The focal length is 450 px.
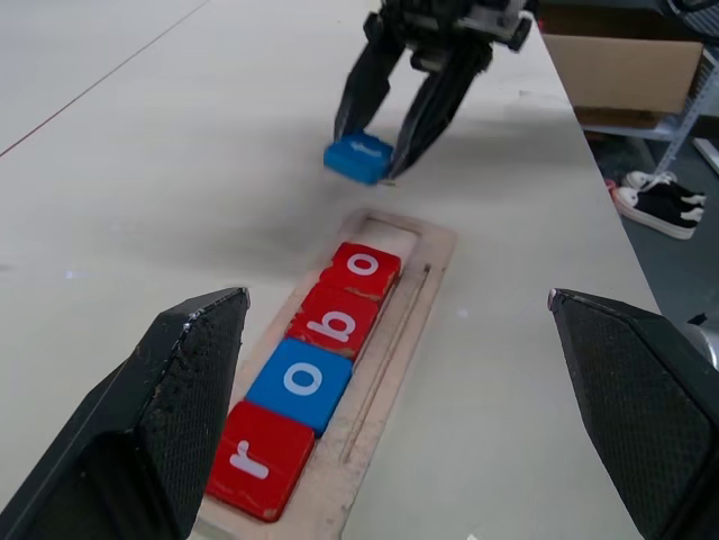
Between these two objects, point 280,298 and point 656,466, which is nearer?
point 656,466

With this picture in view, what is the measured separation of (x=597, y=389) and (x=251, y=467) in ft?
0.338

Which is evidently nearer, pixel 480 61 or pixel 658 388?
pixel 658 388

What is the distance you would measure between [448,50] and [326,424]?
0.177 meters

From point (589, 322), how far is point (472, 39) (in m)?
0.166

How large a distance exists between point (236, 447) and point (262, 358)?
3.7cm

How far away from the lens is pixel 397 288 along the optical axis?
20.2 centimetres

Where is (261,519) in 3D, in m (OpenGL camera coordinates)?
(-0.028, -0.071, -0.129)

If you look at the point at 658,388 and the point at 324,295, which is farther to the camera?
the point at 324,295

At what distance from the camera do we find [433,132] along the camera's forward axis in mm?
205

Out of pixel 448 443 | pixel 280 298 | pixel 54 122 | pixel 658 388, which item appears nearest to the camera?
pixel 658 388

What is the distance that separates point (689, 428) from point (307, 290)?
0.156 m

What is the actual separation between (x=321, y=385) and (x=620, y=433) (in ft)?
0.340

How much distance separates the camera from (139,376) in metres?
0.064

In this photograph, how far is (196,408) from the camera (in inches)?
2.89

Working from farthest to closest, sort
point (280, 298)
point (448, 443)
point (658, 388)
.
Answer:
point (280, 298) → point (448, 443) → point (658, 388)

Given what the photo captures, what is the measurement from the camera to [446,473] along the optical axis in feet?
0.485

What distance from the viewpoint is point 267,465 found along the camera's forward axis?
0.454 ft

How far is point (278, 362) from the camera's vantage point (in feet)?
0.549

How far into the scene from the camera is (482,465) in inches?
5.89

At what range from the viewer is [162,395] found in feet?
0.206

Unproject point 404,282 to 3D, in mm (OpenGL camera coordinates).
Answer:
(21, -5, -205)

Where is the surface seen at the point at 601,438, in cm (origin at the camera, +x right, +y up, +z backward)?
(4.4, -3.0, -8.1)
